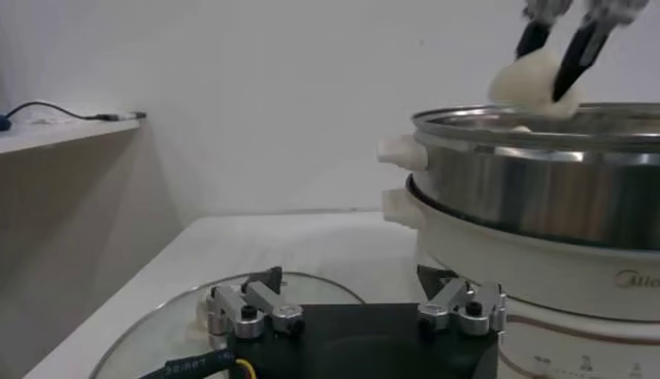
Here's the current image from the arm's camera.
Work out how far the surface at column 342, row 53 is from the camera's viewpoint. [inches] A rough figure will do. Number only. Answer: 24
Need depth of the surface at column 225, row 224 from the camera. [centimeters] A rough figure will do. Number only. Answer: 67
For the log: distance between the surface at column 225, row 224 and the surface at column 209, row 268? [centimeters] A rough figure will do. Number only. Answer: 17
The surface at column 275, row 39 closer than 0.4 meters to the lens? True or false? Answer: False
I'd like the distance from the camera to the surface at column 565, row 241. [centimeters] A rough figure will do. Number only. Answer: 22
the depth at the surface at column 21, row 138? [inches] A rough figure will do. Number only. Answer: 17
